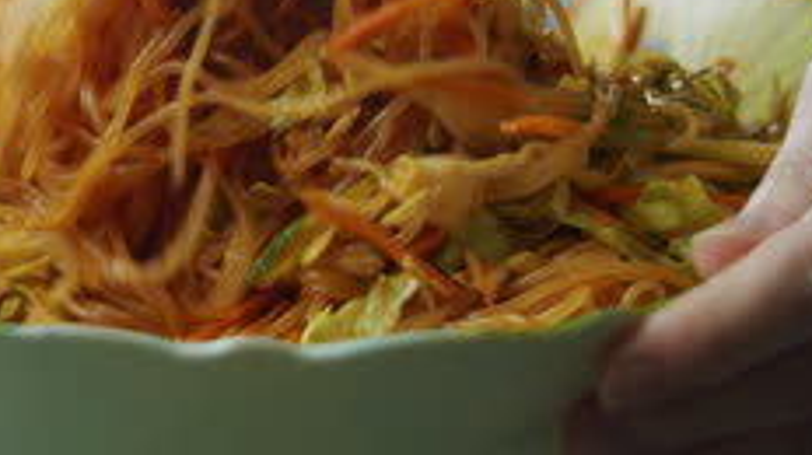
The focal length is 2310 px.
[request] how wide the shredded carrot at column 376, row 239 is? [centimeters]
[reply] 0.5
